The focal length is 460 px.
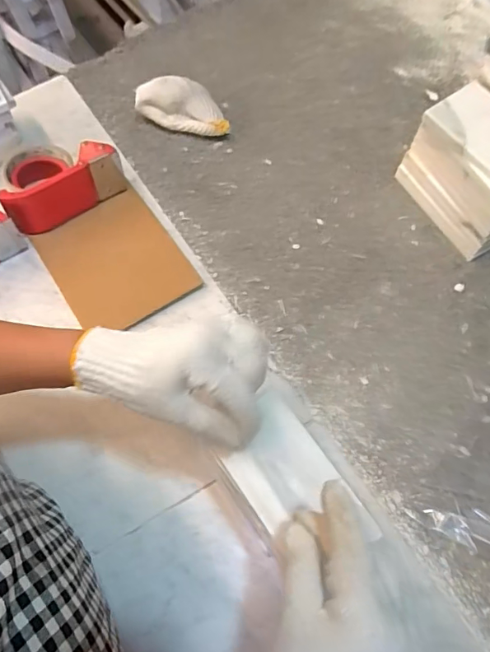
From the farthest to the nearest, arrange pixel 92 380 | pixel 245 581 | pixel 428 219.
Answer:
pixel 428 219
pixel 245 581
pixel 92 380

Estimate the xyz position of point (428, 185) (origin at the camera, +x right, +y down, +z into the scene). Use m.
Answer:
(0.218, -0.163, 0.627)

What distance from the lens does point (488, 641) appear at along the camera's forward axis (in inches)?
16.46

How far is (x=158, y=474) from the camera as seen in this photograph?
0.456 metres

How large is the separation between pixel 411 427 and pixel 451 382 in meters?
0.071

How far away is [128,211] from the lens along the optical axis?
60.0 centimetres

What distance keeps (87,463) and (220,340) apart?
0.224 m

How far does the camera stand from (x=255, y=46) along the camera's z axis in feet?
2.465

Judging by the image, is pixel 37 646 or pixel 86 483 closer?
pixel 37 646

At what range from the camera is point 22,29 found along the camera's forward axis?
1.290m

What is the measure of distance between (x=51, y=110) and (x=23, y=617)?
0.686 metres

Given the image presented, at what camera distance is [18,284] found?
0.544 meters

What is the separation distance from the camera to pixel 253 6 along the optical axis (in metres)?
0.789

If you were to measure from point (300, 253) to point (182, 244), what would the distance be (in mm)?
147

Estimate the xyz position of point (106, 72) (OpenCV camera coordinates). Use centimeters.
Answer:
(-21.0, -36.6, 72.6)

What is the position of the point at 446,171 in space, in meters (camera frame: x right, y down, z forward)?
(0.227, -0.170, 0.598)

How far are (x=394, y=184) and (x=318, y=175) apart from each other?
9.9 centimetres

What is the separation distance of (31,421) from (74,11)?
2.203 m

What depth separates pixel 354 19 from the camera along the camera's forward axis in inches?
31.60

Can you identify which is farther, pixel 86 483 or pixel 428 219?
pixel 428 219

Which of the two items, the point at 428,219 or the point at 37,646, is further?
the point at 428,219

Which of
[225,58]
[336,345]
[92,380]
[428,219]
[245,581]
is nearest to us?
[92,380]

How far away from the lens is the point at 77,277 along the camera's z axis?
584mm
